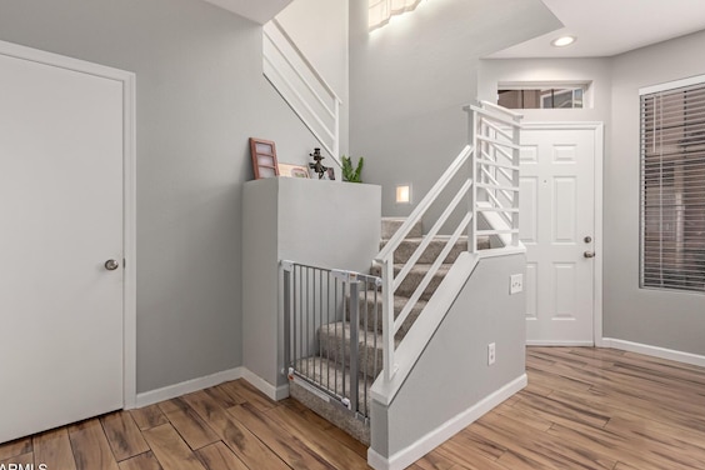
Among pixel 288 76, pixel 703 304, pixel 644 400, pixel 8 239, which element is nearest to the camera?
pixel 8 239

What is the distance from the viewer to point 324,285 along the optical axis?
2.86 meters

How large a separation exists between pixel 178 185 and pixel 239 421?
5.40ft

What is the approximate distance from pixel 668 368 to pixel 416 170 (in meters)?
2.84

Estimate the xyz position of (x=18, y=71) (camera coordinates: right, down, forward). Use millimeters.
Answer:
(-1864, -911, 2092)

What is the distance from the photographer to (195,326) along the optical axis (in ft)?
9.15

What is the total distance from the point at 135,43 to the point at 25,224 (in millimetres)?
1337

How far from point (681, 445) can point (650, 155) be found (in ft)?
8.30

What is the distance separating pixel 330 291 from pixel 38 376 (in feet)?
5.96

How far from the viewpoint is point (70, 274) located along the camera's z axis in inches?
89.7

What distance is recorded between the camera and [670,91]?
3.27 meters

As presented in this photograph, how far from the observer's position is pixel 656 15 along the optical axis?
110 inches

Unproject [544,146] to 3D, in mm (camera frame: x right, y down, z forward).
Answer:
(1922, -884, 3683)

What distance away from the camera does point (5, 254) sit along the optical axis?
6.84 feet

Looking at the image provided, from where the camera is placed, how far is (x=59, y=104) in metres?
2.21

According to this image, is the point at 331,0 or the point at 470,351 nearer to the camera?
the point at 470,351

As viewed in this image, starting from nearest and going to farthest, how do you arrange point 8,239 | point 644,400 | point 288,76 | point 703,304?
1. point 8,239
2. point 644,400
3. point 703,304
4. point 288,76

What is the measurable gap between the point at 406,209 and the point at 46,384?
3340 mm

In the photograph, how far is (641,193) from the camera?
136 inches

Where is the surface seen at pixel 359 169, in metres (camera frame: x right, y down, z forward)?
(0.08, -0.79, 4.46)

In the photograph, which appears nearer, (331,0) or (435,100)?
(435,100)

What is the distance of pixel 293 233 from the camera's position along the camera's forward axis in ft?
8.64
